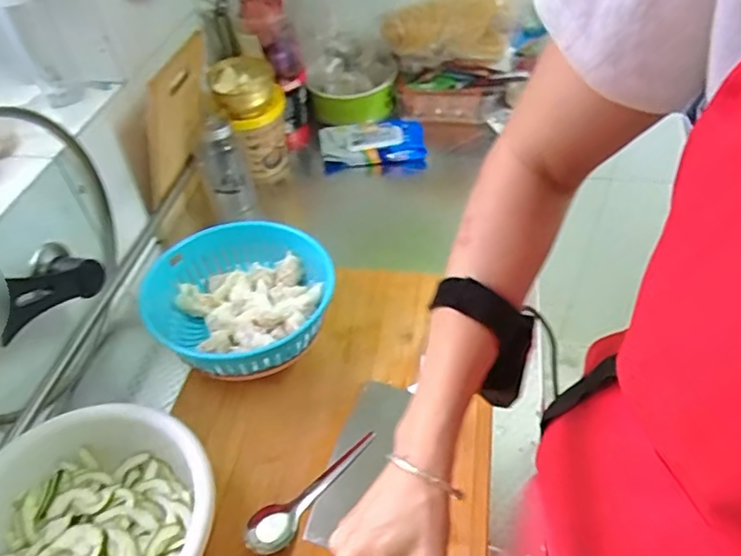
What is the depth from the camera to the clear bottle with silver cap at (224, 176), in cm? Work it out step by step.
Edge pixels: (209, 117), (243, 220)
True span parallel to the image plane ≈ 17.1 cm
Span in pixels = √((243 − 209)² + (220 − 117)²) = 108 px
Focal length ≈ 560 px
Distance from the camera = focal length × true span / span in pixels = 560 × 17.1 / 108 = 88.7 cm
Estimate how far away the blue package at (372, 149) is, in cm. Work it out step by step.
Edge pixels: (319, 147), (426, 144)
True span parallel to the image plane ≈ 19.1 cm
Span in pixels = √((426 − 319)² + (147 − 144)²) = 107 px
Distance from the camera = focal length × true span / span in pixels = 560 × 19.1 / 107 = 100.0 cm
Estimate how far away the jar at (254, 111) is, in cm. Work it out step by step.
Edge pixels: (226, 57), (286, 177)
True span parallel to the image plane ≈ 21.3 cm
Span in pixels = √((286 − 226)² + (177 − 57)²) = 134 px
Distance from the camera = focal length × true span / span in pixels = 560 × 21.3 / 134 = 89.0 cm
